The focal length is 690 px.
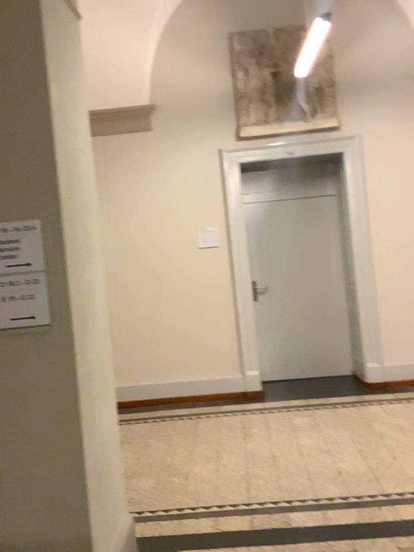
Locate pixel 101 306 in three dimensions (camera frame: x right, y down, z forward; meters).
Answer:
(-0.51, 0.14, 3.30)

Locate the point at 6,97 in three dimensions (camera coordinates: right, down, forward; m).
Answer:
(-0.80, -0.72, 2.72)

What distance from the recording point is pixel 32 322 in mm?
2751

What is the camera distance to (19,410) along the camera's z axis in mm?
2767

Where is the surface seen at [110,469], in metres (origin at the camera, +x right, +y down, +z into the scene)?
(-0.42, 0.84, 3.04)

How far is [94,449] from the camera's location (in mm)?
3002

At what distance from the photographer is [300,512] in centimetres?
400

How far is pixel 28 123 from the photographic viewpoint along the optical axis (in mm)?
2720

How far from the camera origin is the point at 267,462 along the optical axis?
15.5 feet

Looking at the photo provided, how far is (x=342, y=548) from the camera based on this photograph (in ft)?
11.6

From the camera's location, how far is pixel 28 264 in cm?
274

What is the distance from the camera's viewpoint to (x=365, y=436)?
508cm
